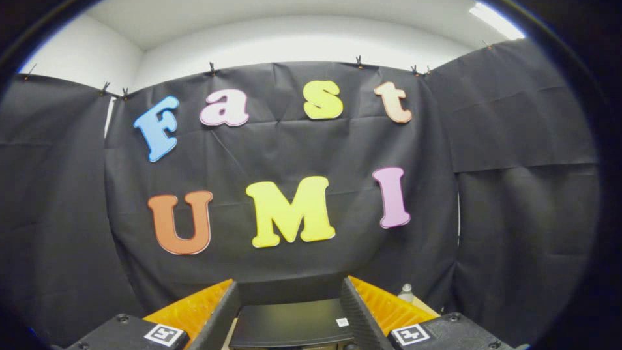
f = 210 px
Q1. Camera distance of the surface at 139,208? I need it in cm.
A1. 71.4

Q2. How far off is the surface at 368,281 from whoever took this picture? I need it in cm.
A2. 80.8

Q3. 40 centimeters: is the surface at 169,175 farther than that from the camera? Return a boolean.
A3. true

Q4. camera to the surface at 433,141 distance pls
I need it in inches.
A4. 41.0

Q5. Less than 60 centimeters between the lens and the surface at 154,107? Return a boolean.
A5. false

